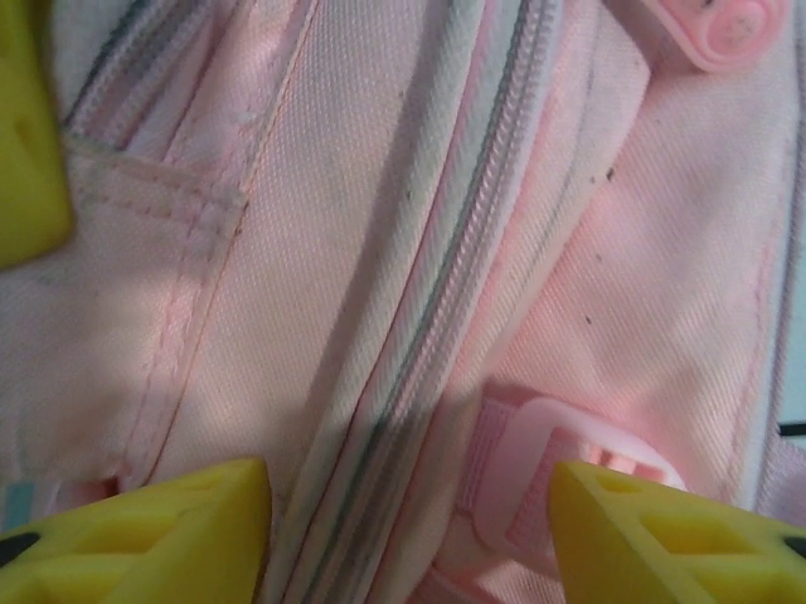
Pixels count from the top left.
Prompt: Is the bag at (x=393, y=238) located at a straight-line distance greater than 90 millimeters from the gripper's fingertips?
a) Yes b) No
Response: b

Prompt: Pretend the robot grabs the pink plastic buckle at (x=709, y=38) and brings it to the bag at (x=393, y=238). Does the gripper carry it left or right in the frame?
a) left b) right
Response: a

